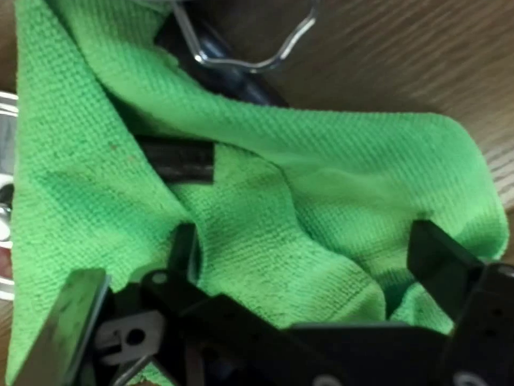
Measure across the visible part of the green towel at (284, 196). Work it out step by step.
Real size ≈ 17.7 cm
Opposite edges: (15, 189), (500, 202)
Size in pixels = √((500 − 15)² + (202 − 189)²) = 485 px
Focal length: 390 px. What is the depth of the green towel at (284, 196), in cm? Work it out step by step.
Depth = focal length × real size / size in pixels = 390 × 17.7 / 485 = 14.2 cm
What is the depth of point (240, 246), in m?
0.152
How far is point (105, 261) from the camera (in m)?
0.148
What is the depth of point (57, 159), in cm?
13.3
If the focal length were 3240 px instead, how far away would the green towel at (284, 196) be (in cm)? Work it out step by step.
Depth = focal length × real size / size in pixels = 3240 × 17.7 / 485 = 118.2 cm
